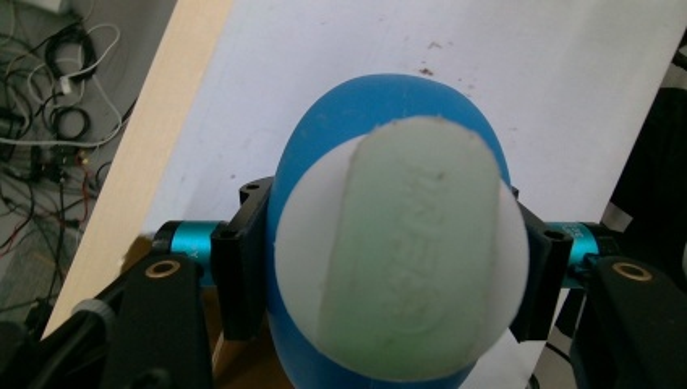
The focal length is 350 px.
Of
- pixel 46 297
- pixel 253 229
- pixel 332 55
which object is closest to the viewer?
pixel 253 229

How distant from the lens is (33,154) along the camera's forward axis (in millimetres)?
1271

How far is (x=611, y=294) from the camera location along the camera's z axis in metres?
0.065

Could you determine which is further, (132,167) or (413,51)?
(132,167)

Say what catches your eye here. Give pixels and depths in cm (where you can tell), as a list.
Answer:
- bottle (381, 122)
- pale cap (405, 260): 5.9 cm

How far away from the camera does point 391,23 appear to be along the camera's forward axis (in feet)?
1.380

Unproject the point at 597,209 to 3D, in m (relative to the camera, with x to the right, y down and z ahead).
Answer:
(0.280, 0.017, 0.385)

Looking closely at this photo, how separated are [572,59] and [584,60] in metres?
0.012

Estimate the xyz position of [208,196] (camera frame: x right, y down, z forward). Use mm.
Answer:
(-173, 3, 449)

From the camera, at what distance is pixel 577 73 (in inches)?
15.38

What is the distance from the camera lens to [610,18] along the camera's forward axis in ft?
1.272

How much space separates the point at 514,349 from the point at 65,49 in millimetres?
1613

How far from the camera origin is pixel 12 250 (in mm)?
1287

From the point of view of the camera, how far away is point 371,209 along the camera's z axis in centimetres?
6.0

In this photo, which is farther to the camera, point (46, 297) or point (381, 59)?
point (46, 297)

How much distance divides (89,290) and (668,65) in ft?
2.511

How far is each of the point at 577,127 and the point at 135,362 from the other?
457mm

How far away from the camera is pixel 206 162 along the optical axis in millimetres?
450
